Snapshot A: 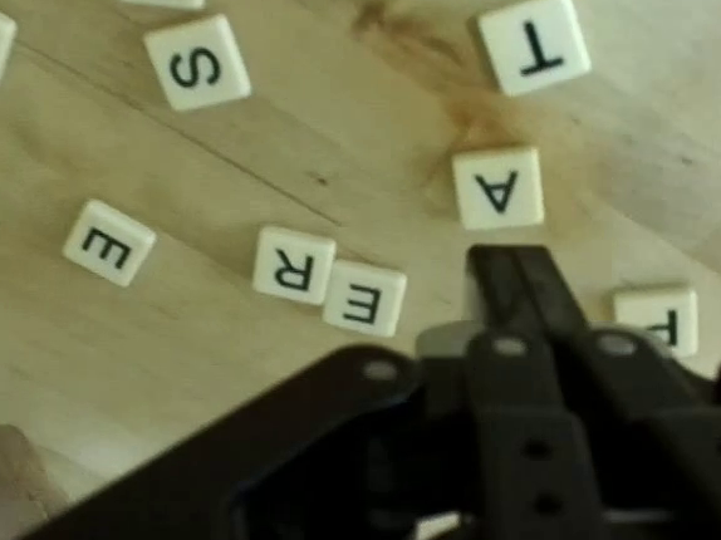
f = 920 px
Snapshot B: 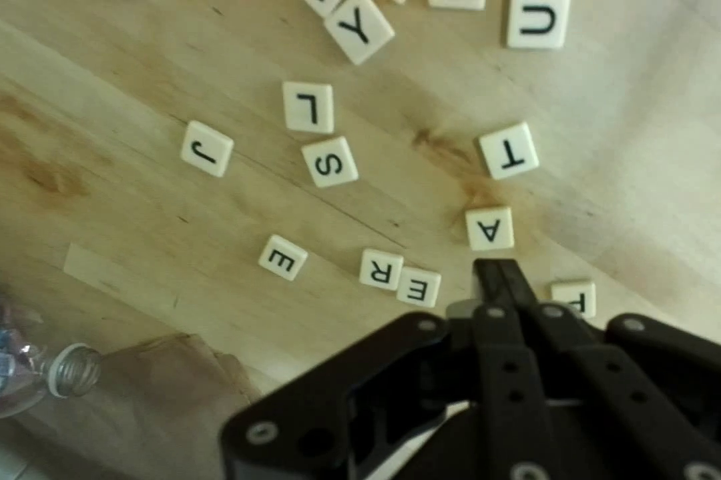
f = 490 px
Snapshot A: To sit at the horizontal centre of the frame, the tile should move left.
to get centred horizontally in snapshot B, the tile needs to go left.
